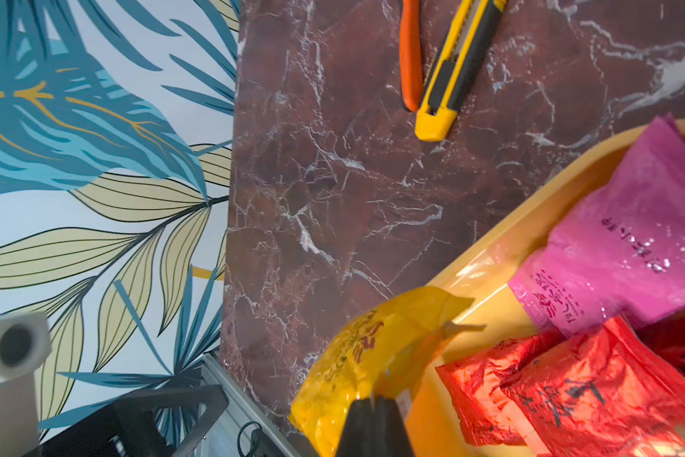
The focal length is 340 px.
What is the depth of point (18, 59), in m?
0.421
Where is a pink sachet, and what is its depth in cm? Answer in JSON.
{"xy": [670, 229], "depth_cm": 12.8}
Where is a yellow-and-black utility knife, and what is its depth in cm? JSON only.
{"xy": [461, 56], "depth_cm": 24.8}
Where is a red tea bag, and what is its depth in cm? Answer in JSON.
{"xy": [609, 404], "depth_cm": 15.6}
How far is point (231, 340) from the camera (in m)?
0.565
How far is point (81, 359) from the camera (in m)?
0.510
